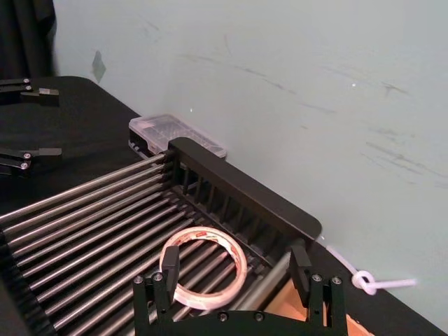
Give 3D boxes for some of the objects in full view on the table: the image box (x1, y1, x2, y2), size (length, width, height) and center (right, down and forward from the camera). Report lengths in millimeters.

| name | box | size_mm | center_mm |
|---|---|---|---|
| white cable tie | [326, 246, 417, 295] | [110, 23, 16] | [170, 137, 327] |

